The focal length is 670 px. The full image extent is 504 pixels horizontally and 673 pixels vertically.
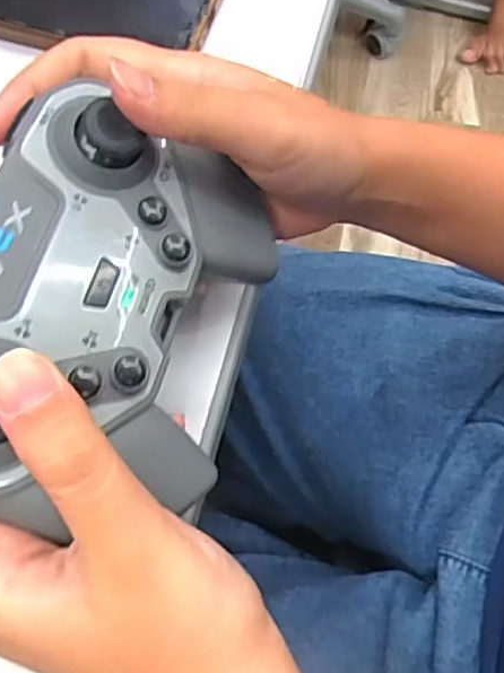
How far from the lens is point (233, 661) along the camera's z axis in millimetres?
181

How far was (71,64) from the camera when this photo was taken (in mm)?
224

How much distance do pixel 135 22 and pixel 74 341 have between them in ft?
0.636

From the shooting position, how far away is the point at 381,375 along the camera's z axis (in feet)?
1.444

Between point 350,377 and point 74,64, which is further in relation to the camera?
point 350,377

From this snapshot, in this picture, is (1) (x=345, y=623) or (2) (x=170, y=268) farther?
(1) (x=345, y=623)

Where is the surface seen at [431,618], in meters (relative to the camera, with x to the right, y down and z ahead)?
(0.097, 0.152, 0.373)

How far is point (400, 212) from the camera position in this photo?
0.936 feet

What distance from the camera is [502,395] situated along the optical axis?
41.8 centimetres

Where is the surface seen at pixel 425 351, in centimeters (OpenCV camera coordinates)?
(11.3, 0.9, 43.9)

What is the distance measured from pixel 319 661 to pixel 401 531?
92 mm

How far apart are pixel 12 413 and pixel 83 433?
1.7cm

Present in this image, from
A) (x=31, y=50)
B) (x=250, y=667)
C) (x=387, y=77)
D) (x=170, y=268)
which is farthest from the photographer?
(x=387, y=77)

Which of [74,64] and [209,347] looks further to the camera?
[209,347]

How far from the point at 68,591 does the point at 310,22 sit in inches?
13.77

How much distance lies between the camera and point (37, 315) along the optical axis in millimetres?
193

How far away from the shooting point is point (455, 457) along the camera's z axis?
0.413 metres

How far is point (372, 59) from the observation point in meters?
1.108

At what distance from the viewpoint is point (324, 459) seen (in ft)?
1.485

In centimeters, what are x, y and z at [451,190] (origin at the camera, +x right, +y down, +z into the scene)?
(8.4, -6.2, 28.2)

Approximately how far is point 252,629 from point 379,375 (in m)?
0.274

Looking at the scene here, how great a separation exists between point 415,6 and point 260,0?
846 millimetres

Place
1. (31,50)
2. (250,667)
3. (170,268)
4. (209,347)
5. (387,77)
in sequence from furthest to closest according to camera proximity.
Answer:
(387,77) → (31,50) → (209,347) → (170,268) → (250,667)
